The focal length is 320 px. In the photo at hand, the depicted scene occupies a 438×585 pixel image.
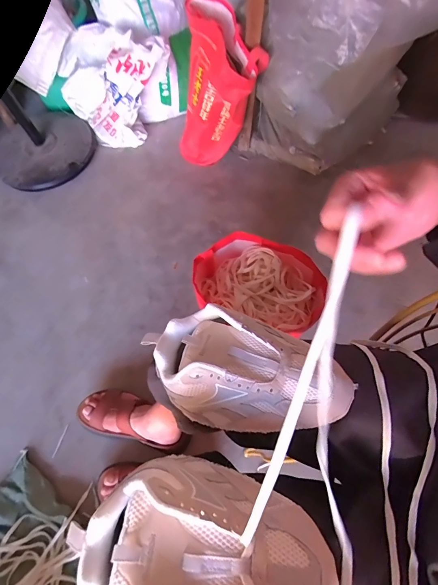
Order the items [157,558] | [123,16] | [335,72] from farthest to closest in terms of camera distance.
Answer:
[123,16]
[335,72]
[157,558]

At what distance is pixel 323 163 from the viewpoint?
112.1 cm

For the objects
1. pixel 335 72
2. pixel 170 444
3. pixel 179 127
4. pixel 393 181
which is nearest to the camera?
pixel 393 181

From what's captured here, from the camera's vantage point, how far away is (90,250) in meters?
1.070

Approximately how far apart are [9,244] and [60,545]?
852 millimetres

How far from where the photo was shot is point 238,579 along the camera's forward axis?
10.72 inches

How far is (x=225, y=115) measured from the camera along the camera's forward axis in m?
1.023

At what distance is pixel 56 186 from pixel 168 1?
2.286 feet

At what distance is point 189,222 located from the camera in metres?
1.106

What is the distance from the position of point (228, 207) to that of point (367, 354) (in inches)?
32.78

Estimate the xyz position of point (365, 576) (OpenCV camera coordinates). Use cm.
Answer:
(13.7, 26.5, 29.7)

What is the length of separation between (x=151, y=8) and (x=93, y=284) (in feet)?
2.809

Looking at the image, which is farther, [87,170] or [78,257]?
[87,170]

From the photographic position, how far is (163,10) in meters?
1.006

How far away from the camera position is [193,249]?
1.048m

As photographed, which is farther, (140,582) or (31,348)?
(31,348)

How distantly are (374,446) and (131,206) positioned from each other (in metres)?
1.020

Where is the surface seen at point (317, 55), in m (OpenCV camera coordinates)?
(0.268, -0.642, 0.863)

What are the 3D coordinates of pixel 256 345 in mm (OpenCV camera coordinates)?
(45, 63, 379)

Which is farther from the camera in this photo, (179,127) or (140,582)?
(179,127)

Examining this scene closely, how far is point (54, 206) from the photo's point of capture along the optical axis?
1.109 m

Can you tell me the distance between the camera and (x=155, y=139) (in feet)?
4.156

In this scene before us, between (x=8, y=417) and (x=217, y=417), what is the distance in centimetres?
71.8
